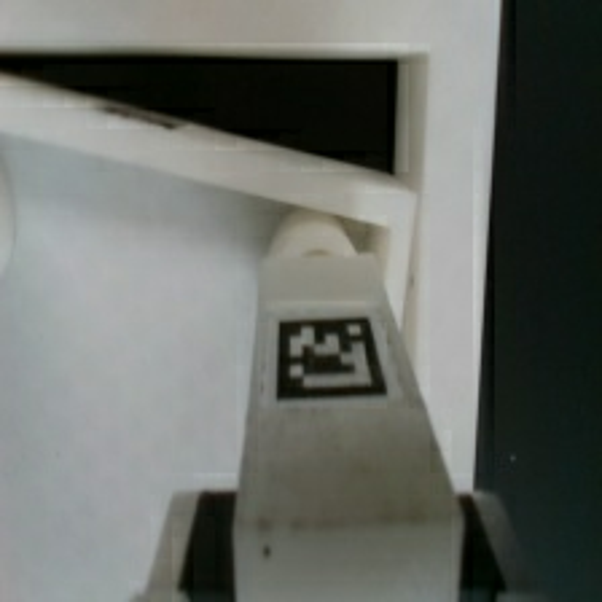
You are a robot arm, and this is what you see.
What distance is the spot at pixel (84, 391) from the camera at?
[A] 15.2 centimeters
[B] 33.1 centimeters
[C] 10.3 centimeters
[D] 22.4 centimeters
[A]

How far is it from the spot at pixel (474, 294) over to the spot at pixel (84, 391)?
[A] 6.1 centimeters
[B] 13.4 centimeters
[B]

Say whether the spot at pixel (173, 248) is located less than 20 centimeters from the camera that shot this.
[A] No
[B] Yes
[B]

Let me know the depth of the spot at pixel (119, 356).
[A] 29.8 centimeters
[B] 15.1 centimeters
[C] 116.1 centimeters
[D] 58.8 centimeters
[B]

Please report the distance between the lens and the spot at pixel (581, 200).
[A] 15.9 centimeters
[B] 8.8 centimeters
[A]

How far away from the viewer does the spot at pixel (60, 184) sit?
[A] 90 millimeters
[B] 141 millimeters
[B]

